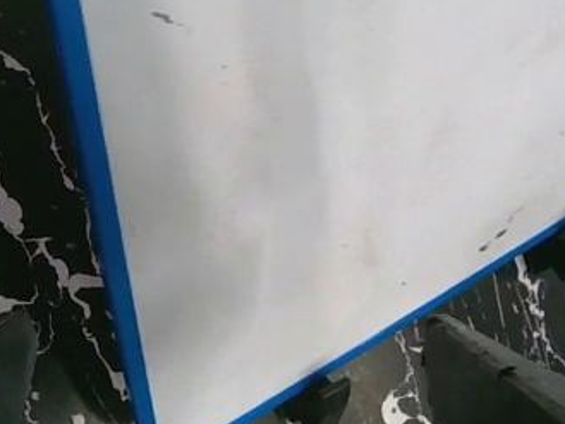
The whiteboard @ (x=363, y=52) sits 77 mm from the gripper's fingertips.
